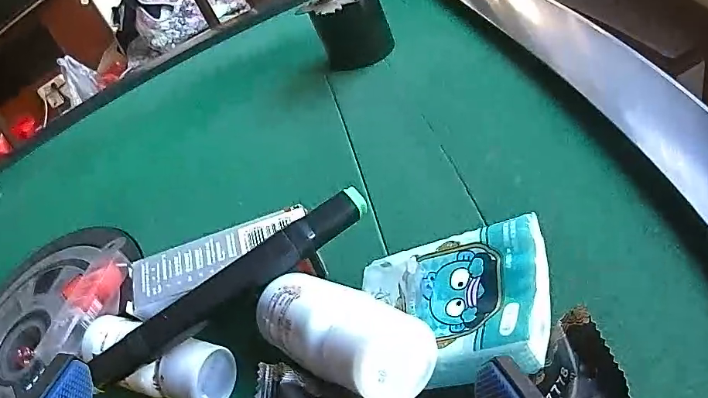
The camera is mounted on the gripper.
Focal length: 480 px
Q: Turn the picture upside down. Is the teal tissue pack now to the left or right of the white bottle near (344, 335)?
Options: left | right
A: left
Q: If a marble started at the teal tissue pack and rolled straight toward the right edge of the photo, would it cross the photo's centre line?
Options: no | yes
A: no
